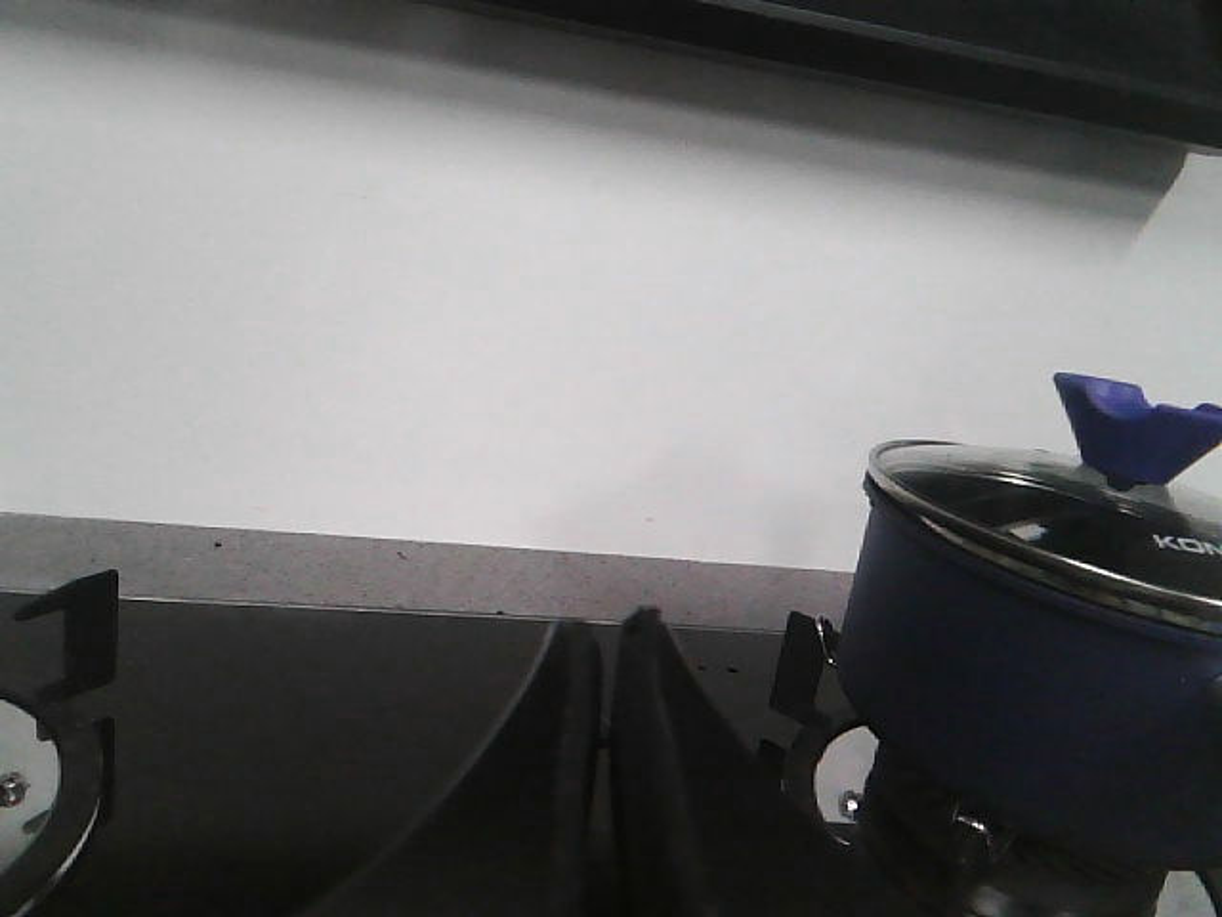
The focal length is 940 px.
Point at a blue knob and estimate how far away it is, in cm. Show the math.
Location: (1135, 440)
Opposite edges: (1125, 487), (1141, 389)
Span in the image = √((1141 − 1125)² + (487 − 389)²) = 99 px
Actual span ≈ 3.4 cm
Depth = focal length × actual span / span in the image = 940 × 3.4 / 99 = 32.3 cm
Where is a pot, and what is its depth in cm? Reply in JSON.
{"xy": [1033, 635], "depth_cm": 27.8}
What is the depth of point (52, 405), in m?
0.51
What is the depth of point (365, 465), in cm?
55.3
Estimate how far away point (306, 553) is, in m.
0.54
